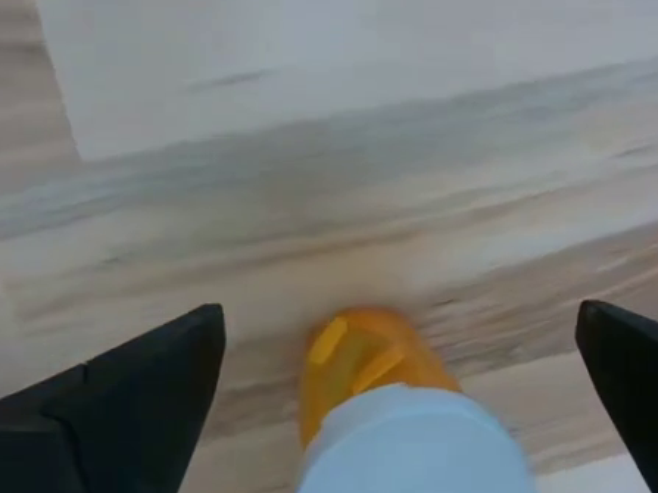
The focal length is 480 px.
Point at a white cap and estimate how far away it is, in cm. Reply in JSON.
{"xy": [409, 443], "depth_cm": 7.5}
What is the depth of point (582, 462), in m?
0.163
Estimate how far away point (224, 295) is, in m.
0.137
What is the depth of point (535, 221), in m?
0.145
